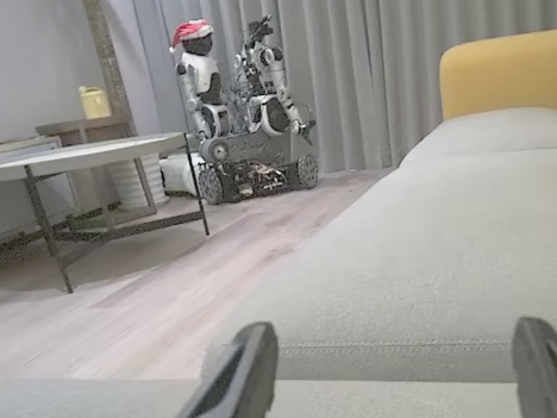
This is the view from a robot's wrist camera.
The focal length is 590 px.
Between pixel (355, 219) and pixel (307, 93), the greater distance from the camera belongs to pixel (307, 93).
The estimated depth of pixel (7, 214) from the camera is 2.77 meters.
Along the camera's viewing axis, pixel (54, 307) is 2.08 meters out.
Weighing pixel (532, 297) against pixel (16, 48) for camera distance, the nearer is pixel (532, 297).
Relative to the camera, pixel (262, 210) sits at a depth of 3.14 meters.
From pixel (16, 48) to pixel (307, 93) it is 1.63 meters.
